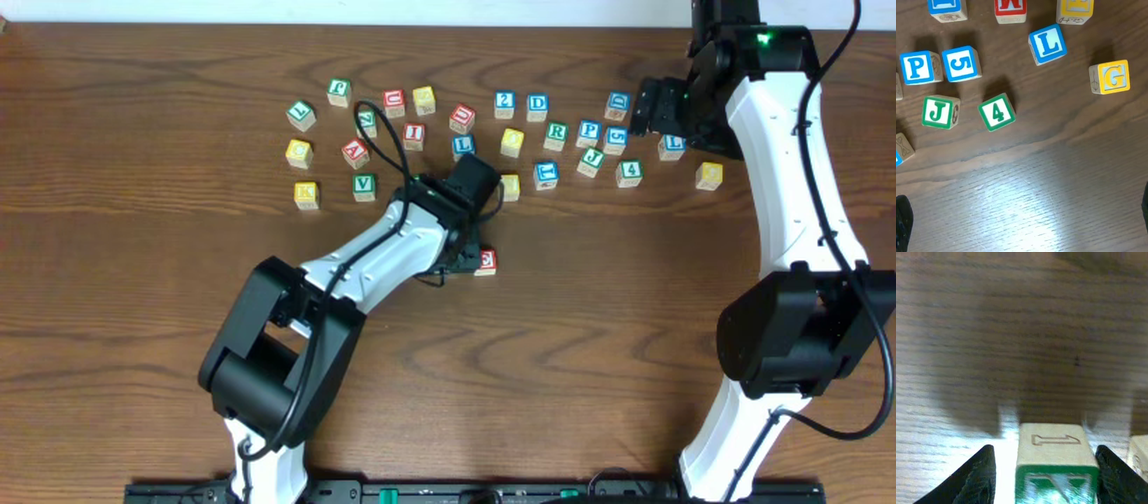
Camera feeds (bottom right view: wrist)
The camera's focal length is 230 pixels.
measured distance the spot at pixel (955, 446) to the green-faced cube at (1053, 461): 54 mm
the green-faced cube at (1053, 461) depth (from camera): 76 mm
camera-to-spot at pixel (929, 442) distance: 111 mm
sensor-to-spot at pixel (1083, 325) distance: 93 mm
the spot at pixel (1049, 427) distance from lens: 99 mm
estimated depth of the spot at pixel (1001, 362): 99 mm
camera range to the spot at pixel (948, 416): 107 mm
